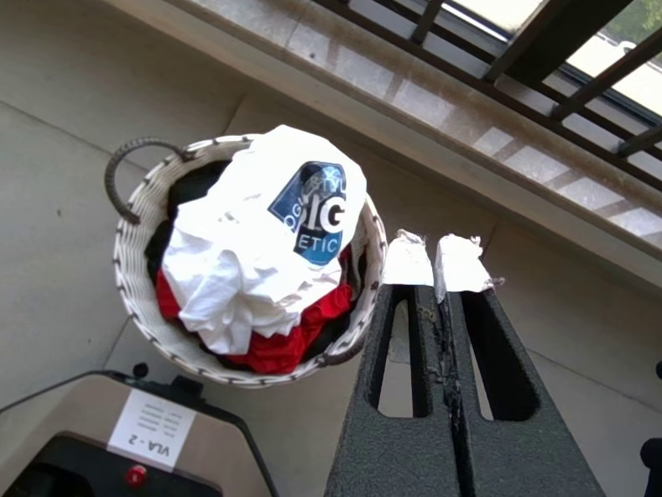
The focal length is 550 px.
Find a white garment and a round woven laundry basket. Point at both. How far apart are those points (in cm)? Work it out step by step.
White garment: pixel (261, 235), depth ≈ 67.8 cm
Round woven laundry basket: pixel (142, 212), depth ≈ 80.6 cm
Gap across the image ≈ 21.2 cm
Depth gap = 80.6 - 67.8 = 12.8 cm
Distance = sqrt(gap across the image^2 + depth gap^2) = sqrt(21.2^2 + 12.8^2) = 24.8 cm
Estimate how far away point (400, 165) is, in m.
1.202
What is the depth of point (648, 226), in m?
1.017
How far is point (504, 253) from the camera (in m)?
1.269
